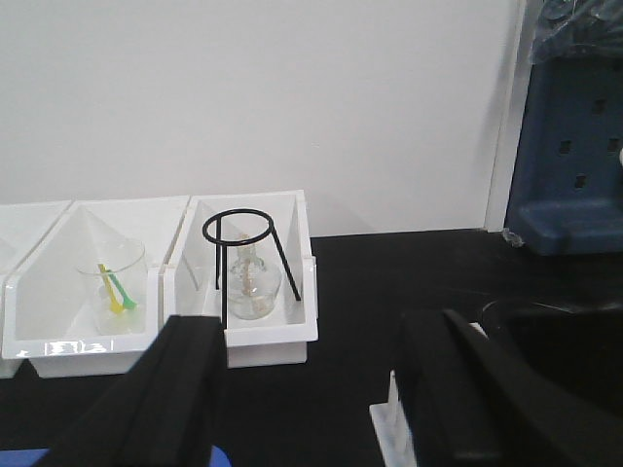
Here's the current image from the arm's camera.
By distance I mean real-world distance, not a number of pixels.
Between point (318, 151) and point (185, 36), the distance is twenty-four centimetres.
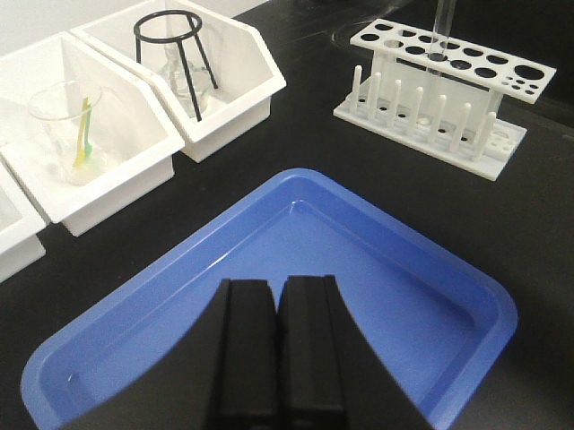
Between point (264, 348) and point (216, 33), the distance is fifty-seven centimetres.
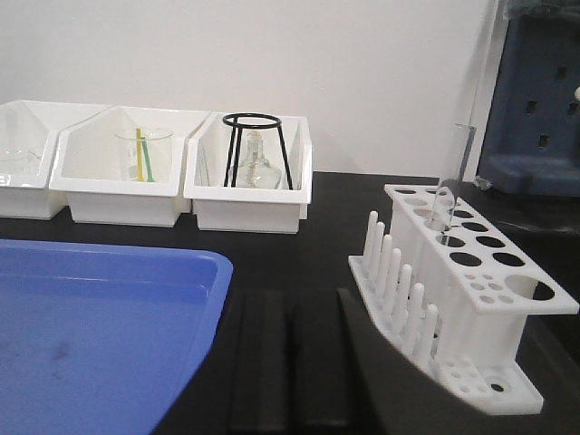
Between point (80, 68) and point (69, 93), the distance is five centimetres.
